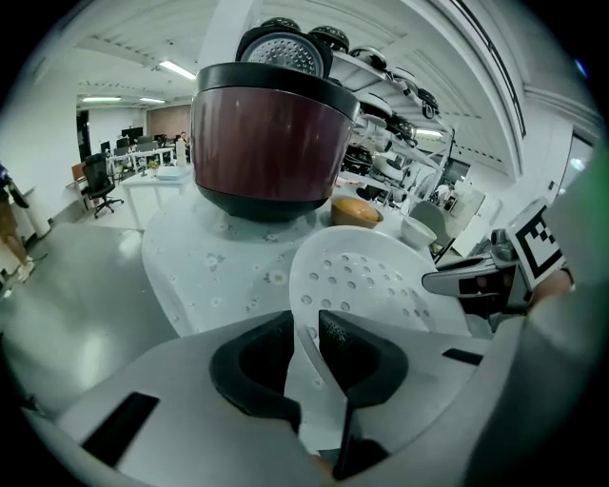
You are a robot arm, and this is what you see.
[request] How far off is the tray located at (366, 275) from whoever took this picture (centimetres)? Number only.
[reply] 17.9
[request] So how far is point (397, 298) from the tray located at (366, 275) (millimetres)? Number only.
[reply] 53
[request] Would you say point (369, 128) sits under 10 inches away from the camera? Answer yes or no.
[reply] no
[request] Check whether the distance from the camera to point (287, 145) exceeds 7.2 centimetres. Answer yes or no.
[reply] yes
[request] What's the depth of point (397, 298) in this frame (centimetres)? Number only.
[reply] 16.7
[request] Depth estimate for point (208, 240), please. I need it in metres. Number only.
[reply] 0.191
